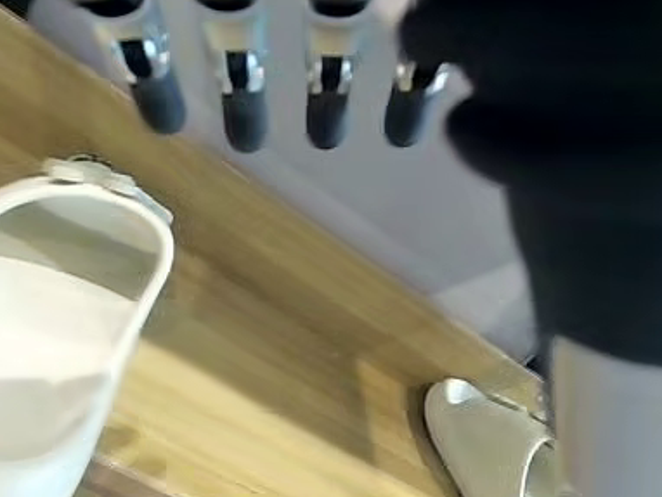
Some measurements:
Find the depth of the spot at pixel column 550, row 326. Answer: I'd estimate 7.9 centimetres.
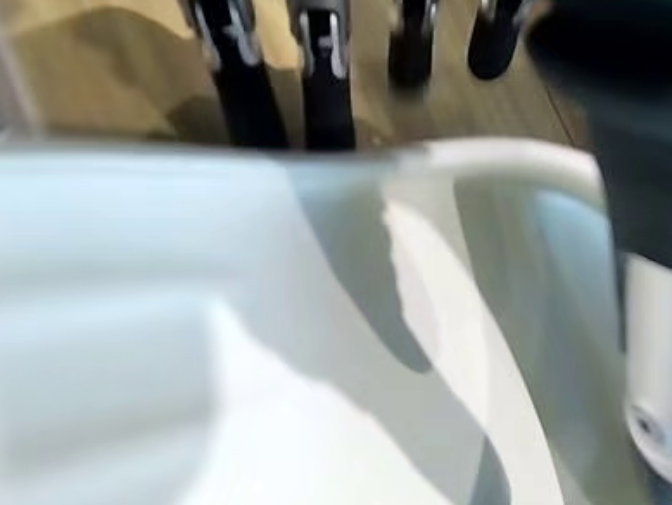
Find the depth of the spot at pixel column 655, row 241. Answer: I'd estimate 6.8 centimetres.
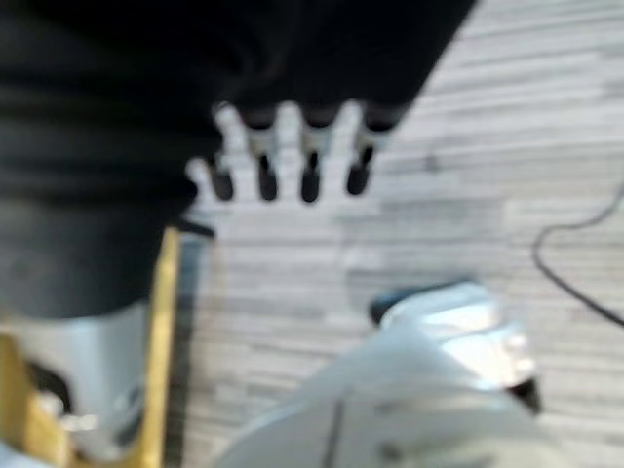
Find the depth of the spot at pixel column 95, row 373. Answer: I'd estimate 9.7 centimetres.
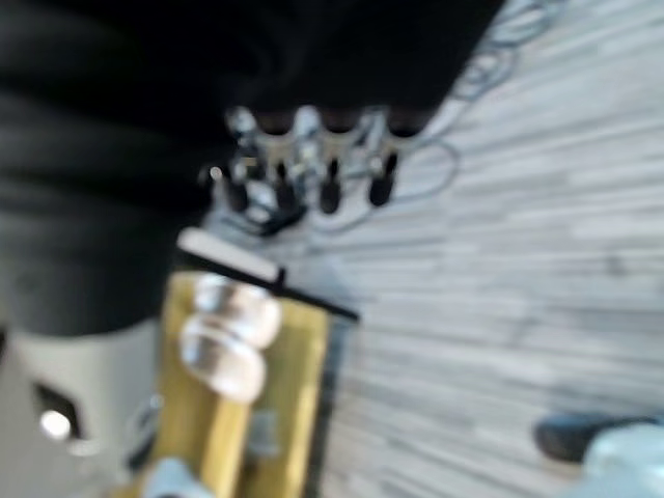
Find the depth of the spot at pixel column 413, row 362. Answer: I'd estimate 67.5 centimetres.
